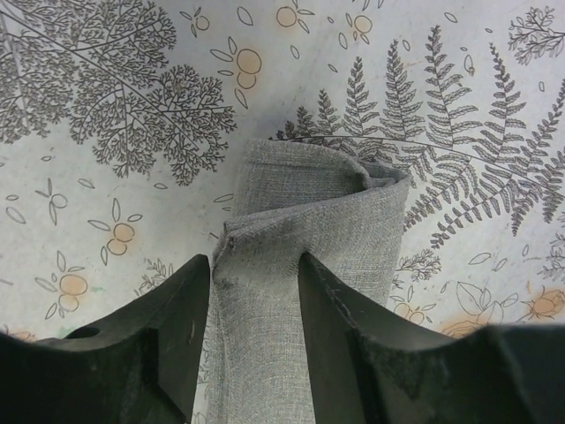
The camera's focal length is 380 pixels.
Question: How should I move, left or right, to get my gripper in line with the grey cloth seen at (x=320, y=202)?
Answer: right

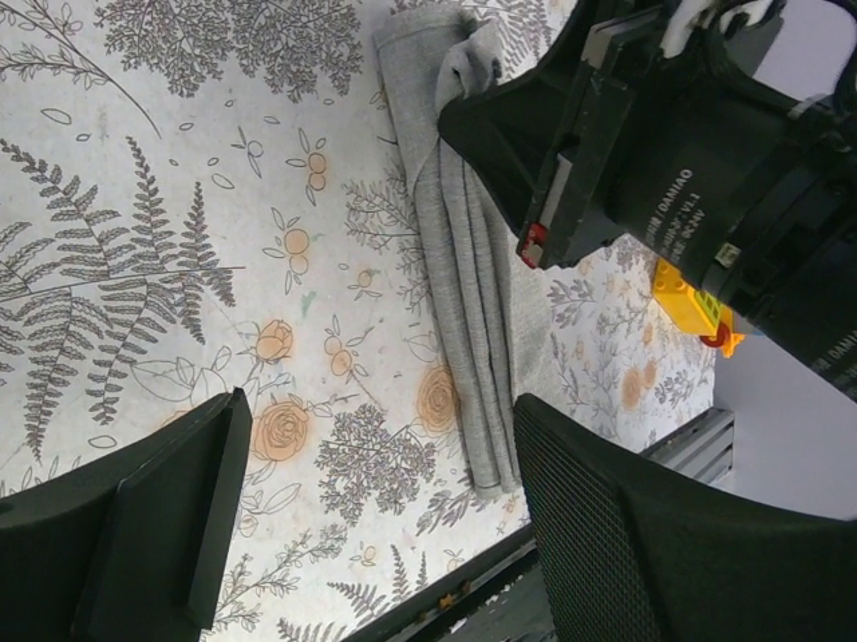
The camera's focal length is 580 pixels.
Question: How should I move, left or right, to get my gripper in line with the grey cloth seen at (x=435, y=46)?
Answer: right

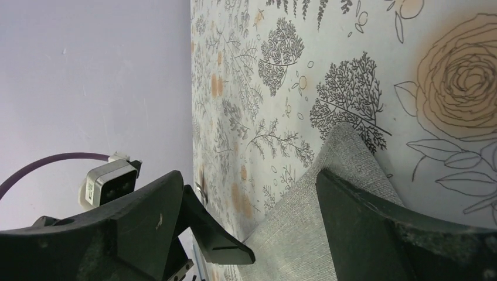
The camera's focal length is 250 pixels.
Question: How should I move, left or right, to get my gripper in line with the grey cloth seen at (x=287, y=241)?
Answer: right

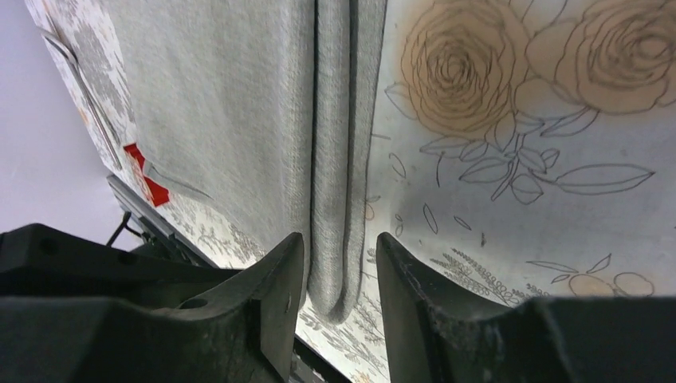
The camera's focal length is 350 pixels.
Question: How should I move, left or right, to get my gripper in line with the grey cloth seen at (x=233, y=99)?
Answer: left

